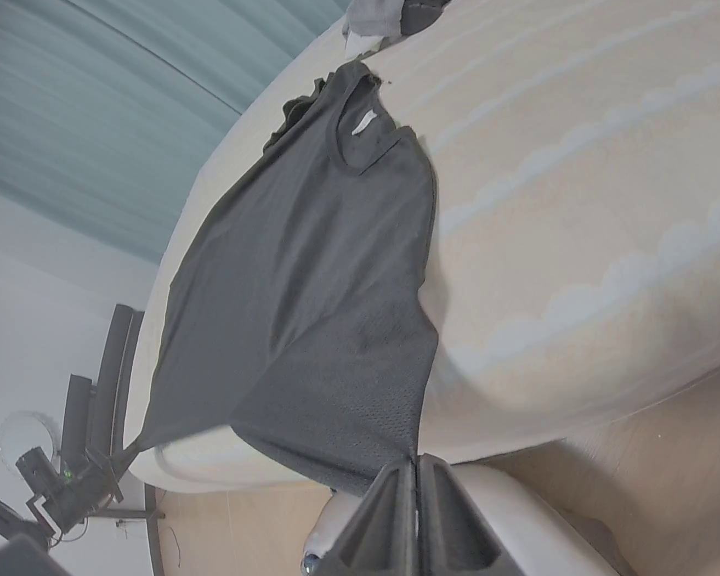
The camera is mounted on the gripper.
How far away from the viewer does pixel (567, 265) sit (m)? 0.102 m
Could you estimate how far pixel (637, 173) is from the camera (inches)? 3.4 in
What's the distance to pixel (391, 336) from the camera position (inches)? 5.5 in
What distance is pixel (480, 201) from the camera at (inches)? 5.7 in
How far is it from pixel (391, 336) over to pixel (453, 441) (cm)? 7.9 cm
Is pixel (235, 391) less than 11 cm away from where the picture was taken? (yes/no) no
